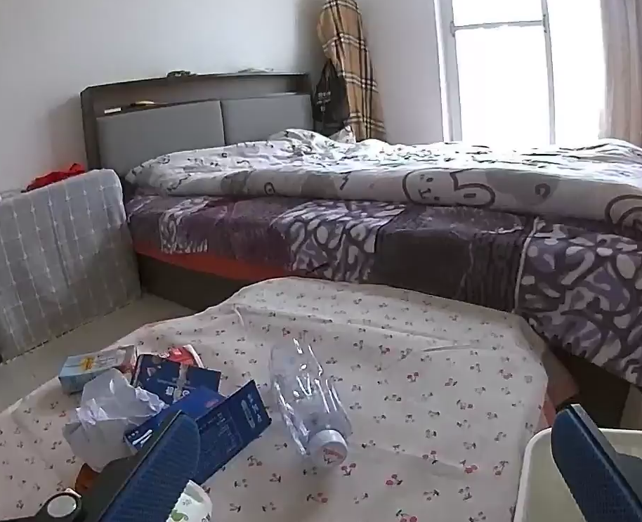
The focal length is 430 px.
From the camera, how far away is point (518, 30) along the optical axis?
2.258 m

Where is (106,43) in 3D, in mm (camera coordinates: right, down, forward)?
(-1085, -1075, 1759)

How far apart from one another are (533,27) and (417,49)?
0.811 metres

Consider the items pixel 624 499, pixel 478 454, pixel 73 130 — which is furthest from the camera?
pixel 73 130

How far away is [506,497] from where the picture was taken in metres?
0.280

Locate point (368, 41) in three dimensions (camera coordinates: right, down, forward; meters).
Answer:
(0.301, -1.612, 2.868)

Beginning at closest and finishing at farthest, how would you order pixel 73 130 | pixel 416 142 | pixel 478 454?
pixel 478 454, pixel 73 130, pixel 416 142

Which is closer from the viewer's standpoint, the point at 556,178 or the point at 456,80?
the point at 556,178

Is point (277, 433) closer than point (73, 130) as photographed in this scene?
Yes

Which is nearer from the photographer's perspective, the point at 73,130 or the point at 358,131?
the point at 73,130

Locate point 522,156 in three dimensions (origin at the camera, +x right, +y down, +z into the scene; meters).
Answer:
(0.697, -0.382, 1.382)

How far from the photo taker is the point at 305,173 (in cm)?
114.0

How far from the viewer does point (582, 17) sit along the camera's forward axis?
76.10 inches

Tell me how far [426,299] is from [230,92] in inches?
80.11

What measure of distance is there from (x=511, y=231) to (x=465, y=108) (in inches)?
91.33

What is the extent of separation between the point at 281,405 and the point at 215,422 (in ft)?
0.299

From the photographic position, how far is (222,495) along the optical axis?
1.089 ft

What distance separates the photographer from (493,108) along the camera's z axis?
8.372ft

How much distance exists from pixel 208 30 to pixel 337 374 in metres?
2.307

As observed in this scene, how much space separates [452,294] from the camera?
2.242 feet

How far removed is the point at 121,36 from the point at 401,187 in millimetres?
1793

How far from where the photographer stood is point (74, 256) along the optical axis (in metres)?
1.385

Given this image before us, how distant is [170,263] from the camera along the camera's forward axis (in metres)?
1.370
